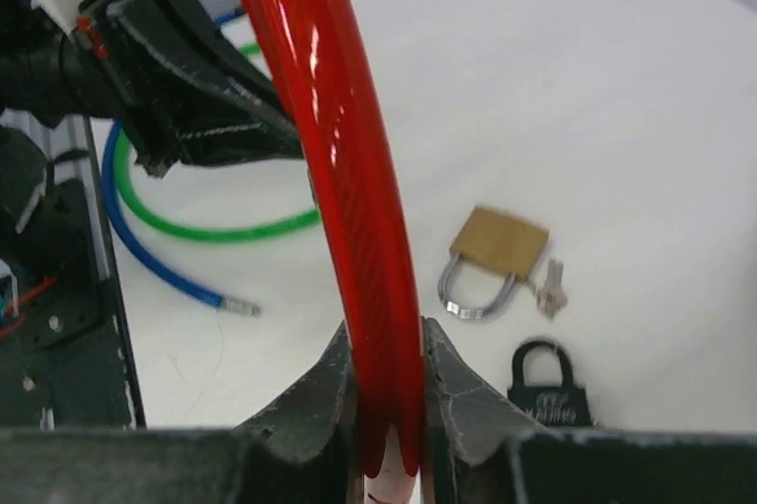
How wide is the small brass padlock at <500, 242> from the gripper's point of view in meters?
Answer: 0.062
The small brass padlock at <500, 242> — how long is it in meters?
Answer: 0.097
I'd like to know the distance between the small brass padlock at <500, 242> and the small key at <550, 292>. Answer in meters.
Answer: 0.056
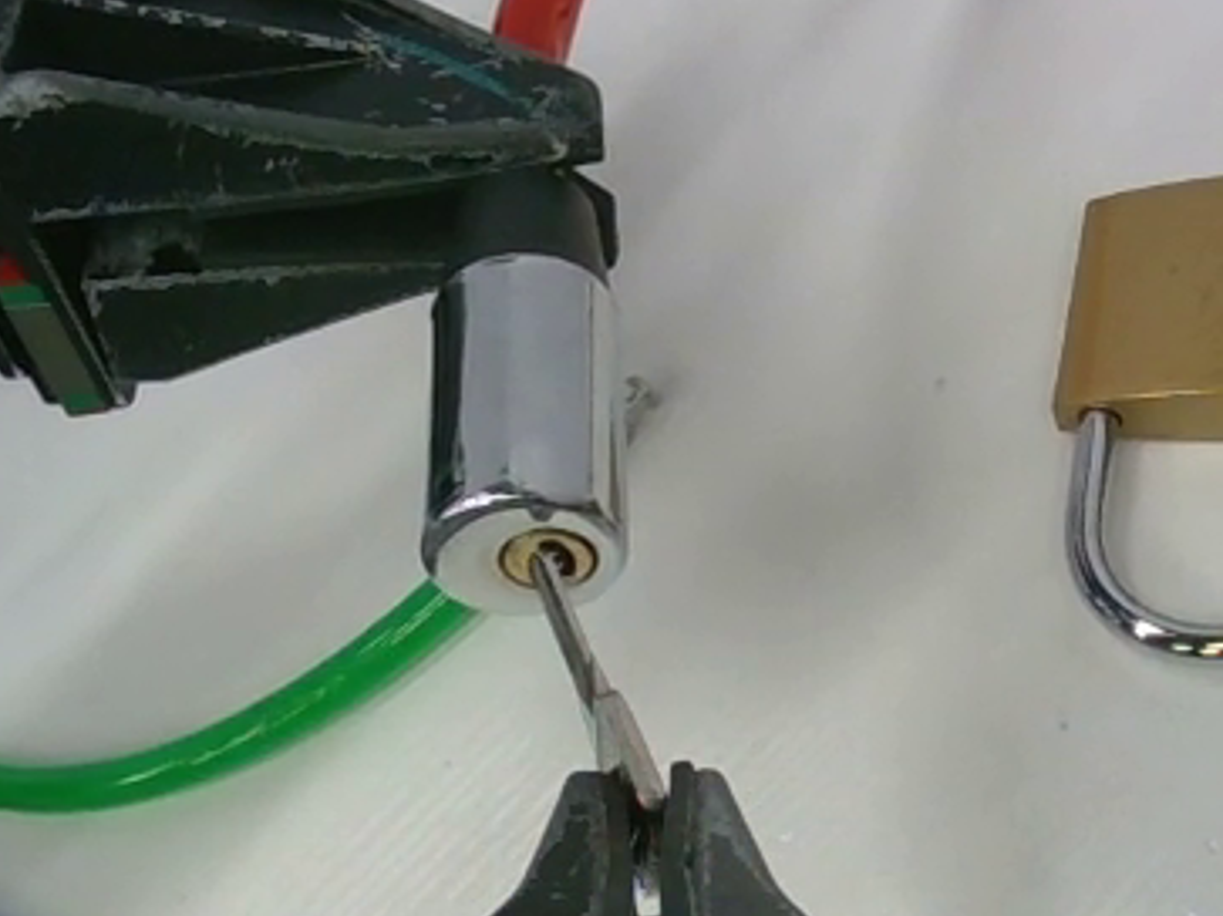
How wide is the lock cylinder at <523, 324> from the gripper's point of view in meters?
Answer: 0.023
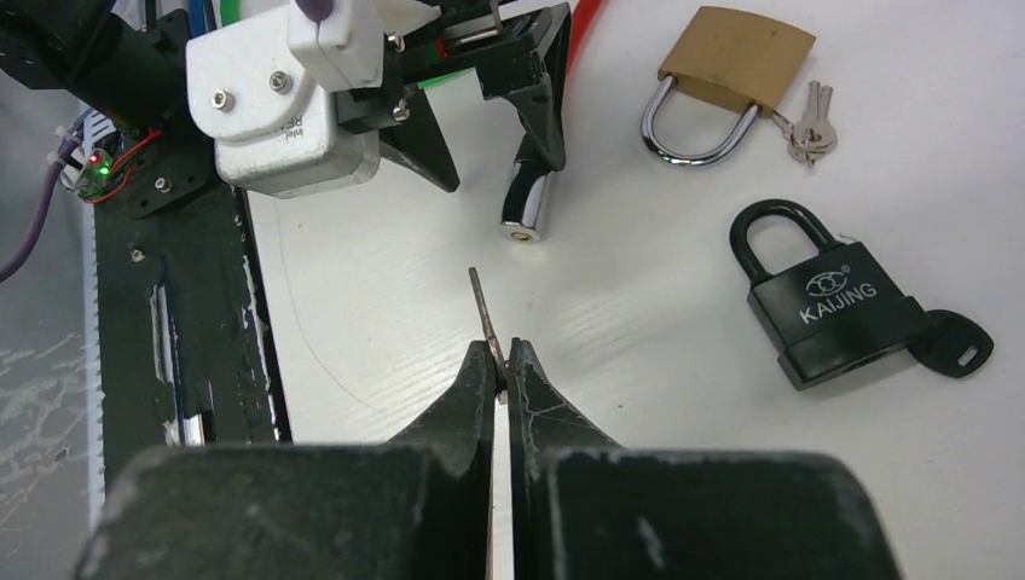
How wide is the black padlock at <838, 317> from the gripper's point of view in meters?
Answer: 0.053
